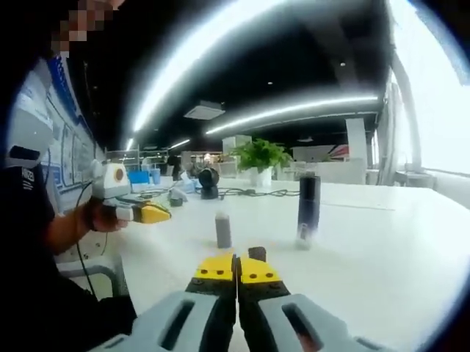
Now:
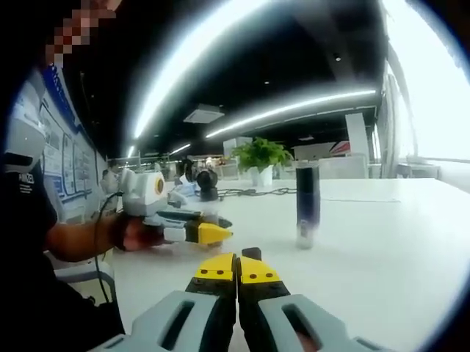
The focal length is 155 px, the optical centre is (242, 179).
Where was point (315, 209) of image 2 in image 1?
[315, 214]
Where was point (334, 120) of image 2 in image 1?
[334, 124]
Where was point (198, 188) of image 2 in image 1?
[199, 186]
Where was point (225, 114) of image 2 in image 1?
[226, 112]
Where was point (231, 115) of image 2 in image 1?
[232, 113]
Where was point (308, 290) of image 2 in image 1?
[307, 287]
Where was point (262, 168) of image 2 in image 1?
[262, 168]
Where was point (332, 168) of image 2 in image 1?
[330, 172]
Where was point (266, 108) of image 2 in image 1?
[268, 108]
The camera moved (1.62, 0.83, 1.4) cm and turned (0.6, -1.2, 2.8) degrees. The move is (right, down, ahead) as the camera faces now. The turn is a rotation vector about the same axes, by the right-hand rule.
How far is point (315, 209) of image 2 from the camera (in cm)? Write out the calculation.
Match in image 1: (315, 214)
Lens distortion: too large to triangulate
Estimated depth ≈ 20.1 cm
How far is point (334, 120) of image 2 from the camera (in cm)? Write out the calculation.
Match in image 1: (334, 124)
Lens distortion: too large to triangulate
Estimated depth ≈ 452.5 cm
